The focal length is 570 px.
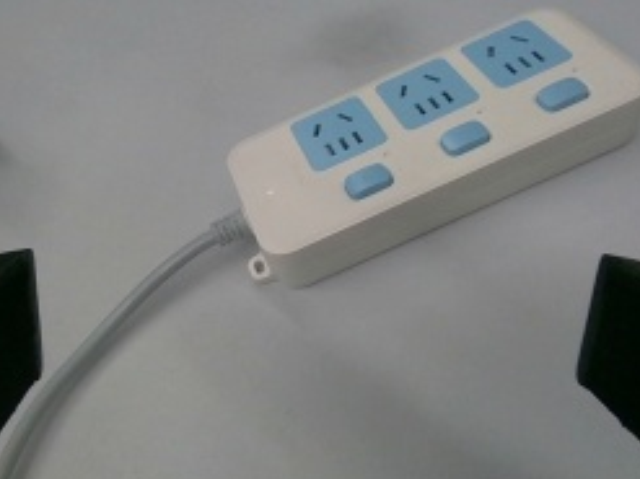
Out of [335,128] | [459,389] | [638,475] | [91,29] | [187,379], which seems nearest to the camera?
[638,475]

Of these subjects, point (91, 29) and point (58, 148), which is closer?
point (58, 148)

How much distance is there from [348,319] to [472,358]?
48 mm

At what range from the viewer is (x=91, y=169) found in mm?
318

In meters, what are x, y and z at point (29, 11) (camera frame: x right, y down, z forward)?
(-0.251, -0.198, 0.455)

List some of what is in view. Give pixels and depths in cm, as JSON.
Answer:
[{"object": "blue switches", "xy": [369, 182], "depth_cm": 22.7}]

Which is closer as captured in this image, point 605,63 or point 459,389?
point 459,389

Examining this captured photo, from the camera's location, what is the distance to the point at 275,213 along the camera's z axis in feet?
0.76

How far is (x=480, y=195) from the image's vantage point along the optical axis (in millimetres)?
238

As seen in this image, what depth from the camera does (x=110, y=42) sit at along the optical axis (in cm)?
39.3

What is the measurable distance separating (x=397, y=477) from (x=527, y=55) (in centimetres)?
18.0

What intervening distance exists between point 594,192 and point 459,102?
0.06 m

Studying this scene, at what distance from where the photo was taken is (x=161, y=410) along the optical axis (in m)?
0.22

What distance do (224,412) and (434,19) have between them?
0.24 meters

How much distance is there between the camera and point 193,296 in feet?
0.83

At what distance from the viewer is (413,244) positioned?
24.3 centimetres

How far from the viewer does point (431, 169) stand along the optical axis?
0.748 ft

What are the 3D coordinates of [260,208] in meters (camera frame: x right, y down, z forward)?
(-0.025, -0.013, 0.235)
